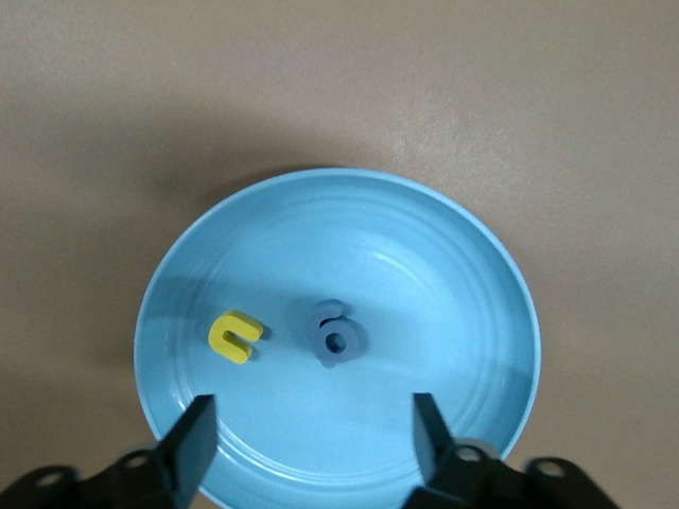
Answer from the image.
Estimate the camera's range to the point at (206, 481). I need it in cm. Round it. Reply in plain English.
Relative to the camera, the point at (206, 481) sits at a depth of 22 cm.

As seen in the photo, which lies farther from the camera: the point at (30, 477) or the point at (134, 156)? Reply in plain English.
Of the two, the point at (30, 477) and the point at (134, 156), the farther is the point at (134, 156).

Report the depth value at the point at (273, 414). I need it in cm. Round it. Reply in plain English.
The distance from the camera to the point at (273, 414) is 23 cm.

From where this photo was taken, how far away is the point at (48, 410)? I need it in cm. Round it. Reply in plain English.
The camera sees the point at (48, 410) at a depth of 23 cm.

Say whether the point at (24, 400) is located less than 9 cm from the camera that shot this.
no

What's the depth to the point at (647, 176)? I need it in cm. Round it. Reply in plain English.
Measured from the camera, the point at (647, 176) is 21 cm away.

